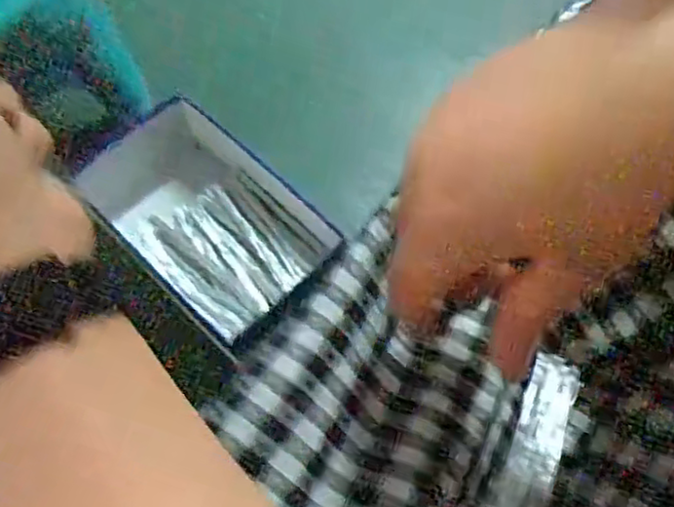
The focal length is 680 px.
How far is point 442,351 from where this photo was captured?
30.6 centimetres

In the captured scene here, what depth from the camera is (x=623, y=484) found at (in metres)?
0.30

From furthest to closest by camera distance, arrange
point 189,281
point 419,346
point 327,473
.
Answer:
point 189,281
point 419,346
point 327,473

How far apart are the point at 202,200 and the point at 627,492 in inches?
23.60

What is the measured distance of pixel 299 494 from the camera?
0.26m

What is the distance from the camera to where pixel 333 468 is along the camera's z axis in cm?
26.7

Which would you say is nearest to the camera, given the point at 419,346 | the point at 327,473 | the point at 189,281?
the point at 327,473

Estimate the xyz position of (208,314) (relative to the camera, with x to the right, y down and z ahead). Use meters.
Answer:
(-0.137, 0.065, 0.725)

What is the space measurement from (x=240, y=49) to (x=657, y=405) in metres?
0.61

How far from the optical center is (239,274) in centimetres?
75.6

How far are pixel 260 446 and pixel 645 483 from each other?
0.562 feet

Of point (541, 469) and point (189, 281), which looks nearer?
point (541, 469)

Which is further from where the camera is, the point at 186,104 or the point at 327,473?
the point at 186,104

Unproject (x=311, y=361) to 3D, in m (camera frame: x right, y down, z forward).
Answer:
(-0.010, 0.042, 0.266)

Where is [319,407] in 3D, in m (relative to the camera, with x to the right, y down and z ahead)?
(-0.007, 0.060, 0.266)

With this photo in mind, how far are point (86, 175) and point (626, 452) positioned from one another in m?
0.68

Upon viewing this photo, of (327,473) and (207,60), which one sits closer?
(327,473)

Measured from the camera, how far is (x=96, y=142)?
31.15 inches

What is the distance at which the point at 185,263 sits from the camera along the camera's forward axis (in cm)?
77.1

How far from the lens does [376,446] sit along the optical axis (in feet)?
0.91

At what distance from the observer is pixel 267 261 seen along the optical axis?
76.3cm

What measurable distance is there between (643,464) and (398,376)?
0.12 metres

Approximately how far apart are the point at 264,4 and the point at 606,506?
0.62 metres
